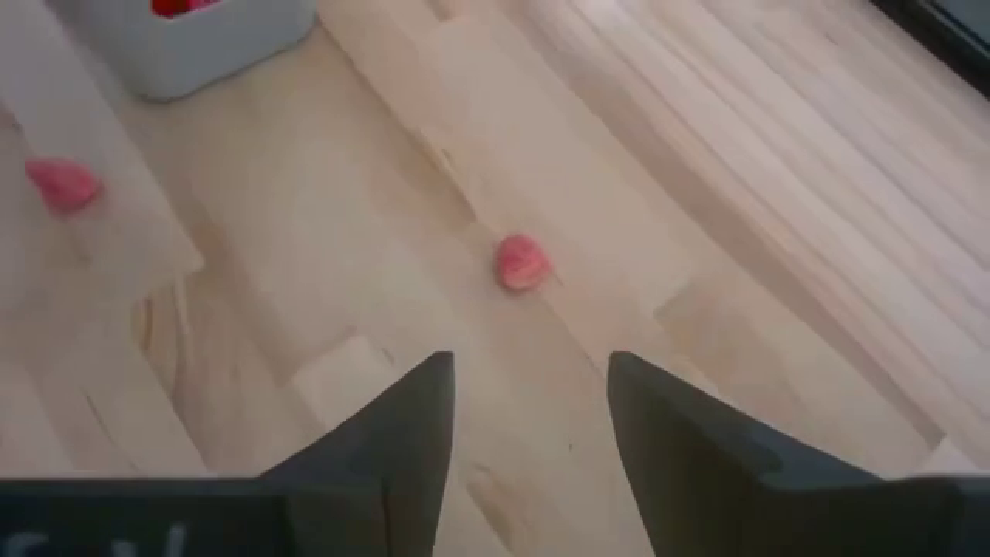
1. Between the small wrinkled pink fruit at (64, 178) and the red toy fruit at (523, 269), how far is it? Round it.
0.25 m.
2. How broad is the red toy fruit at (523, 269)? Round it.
0.03 m.
